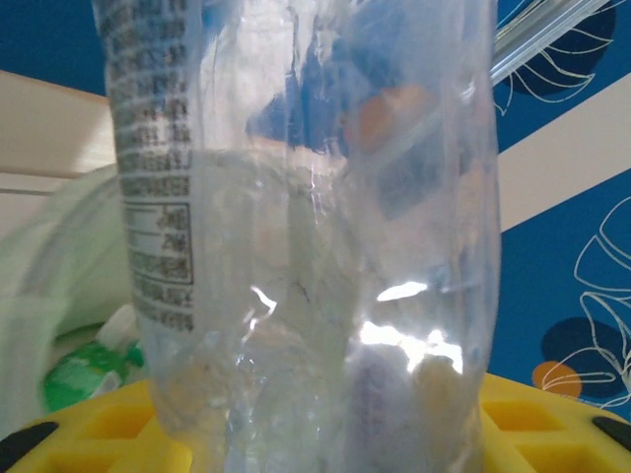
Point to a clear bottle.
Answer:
(315, 247)

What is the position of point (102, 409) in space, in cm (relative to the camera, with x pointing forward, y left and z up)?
(6.9, 3.9, -3.1)

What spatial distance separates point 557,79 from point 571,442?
635 mm

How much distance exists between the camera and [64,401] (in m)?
0.319

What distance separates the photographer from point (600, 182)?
524 millimetres

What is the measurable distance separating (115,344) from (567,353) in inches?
22.85

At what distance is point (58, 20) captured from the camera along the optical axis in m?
0.319

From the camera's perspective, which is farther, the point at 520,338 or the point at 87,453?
the point at 520,338

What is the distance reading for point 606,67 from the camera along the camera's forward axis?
0.514 meters

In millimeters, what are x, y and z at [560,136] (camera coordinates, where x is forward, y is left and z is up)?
(553, -352, 143)

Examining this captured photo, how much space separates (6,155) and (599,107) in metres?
0.742

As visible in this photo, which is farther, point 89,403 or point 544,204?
point 544,204

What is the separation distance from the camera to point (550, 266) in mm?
562

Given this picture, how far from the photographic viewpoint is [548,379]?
1.841 feet

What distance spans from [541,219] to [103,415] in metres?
0.627

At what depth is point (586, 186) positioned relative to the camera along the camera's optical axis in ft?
1.753

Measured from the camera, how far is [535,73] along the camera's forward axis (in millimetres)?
568
